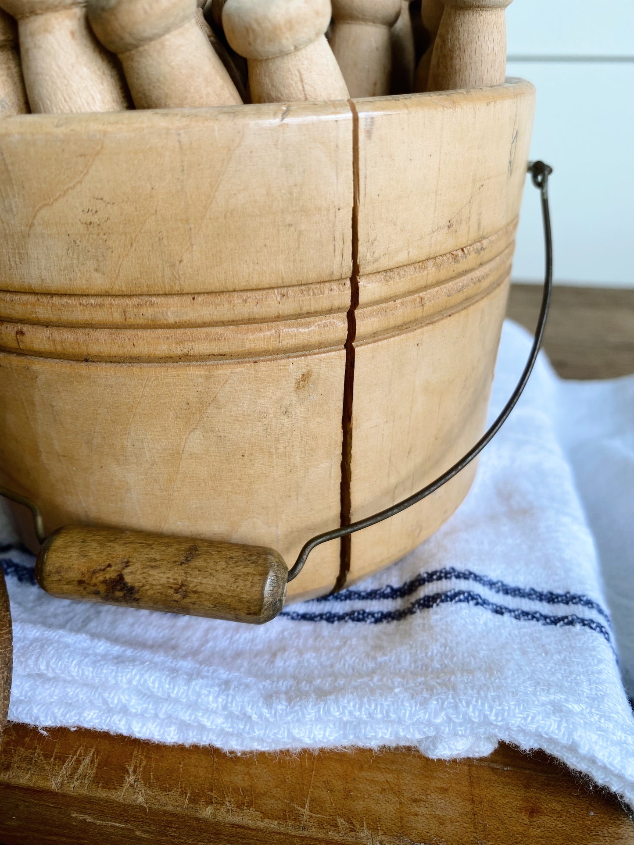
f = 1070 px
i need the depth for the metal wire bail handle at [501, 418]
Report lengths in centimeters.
The distance from the camera to the metal wire bail handle at [501, 418] is 27.1 centimeters.
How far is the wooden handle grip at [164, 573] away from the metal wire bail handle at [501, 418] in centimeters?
The direct distance between the wooden handle grip at [164, 573] and the metal wire bail handle at [501, 418] works out to 9.4 centimeters.
